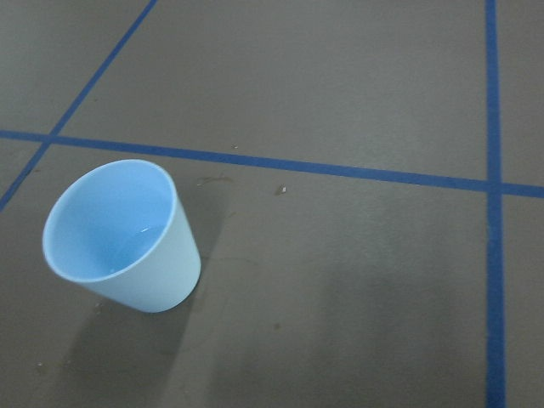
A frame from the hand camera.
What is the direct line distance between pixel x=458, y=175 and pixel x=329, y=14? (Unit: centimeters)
Estimated: 24.3 cm.
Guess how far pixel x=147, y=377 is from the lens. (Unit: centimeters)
That's 24.7 cm.
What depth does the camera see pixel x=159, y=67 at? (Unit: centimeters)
That's 42.2 cm.
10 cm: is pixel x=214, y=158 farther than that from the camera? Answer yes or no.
Yes
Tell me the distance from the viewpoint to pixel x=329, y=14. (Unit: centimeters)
I'd estimate 42.9 cm.
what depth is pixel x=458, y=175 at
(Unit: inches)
Looks like 11.5 in.
